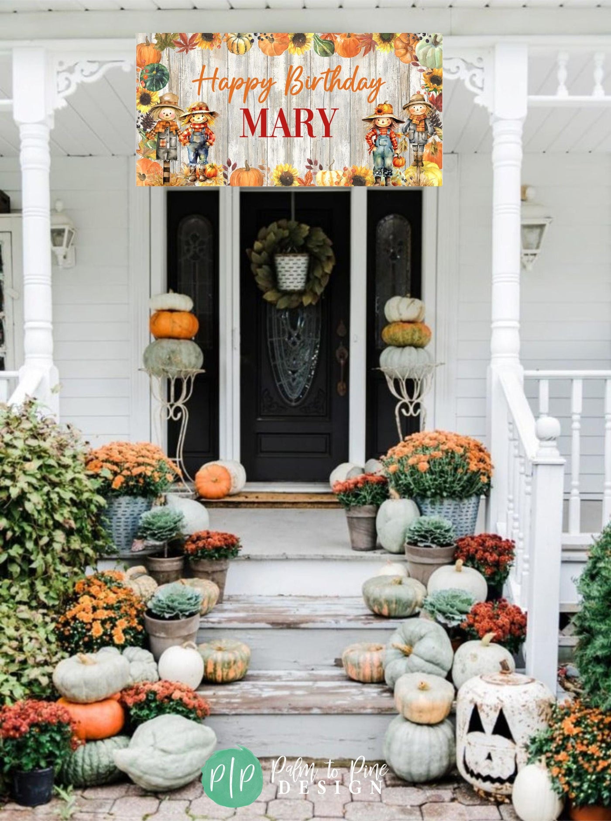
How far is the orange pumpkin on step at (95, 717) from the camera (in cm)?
325.8
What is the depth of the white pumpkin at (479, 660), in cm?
341.0
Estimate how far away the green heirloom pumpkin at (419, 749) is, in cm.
320.1
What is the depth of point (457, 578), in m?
3.830
